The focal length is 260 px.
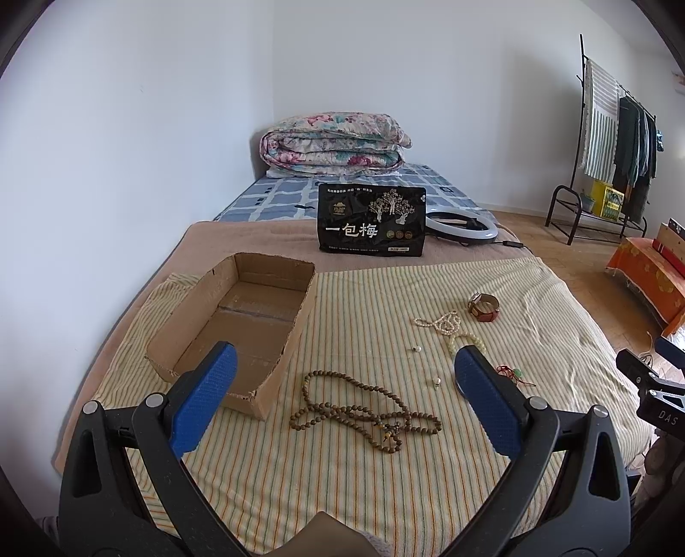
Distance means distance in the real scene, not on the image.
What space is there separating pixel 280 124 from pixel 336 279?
0.98 meters

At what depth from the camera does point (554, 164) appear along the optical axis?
1.59 meters

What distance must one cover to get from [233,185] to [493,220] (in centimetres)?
101.2

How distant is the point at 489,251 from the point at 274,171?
104.6 cm

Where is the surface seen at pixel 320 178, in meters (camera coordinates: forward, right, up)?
(1.209, -0.109, 0.437)

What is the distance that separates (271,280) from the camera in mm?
465

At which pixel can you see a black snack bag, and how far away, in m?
(371, 221), 0.563 m

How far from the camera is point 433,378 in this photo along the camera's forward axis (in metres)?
0.32

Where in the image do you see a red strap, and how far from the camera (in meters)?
[484, 306], 0.431 meters

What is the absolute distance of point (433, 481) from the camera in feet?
0.65

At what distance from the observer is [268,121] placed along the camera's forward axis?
134.6 cm

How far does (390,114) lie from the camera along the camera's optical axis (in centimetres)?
149.9

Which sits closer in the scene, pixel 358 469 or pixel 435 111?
pixel 358 469

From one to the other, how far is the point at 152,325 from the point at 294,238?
395 mm

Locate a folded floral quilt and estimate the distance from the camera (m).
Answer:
(334, 144), 1.180 m

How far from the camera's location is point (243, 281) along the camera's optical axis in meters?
0.48

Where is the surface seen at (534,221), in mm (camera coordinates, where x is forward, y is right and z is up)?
(1739, 1565, 406)

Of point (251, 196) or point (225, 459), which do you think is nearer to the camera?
point (225, 459)

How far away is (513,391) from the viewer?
0.07 meters

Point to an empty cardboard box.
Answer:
(240,317)

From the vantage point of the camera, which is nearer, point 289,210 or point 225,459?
point 225,459

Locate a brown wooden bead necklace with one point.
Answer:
[368, 407]
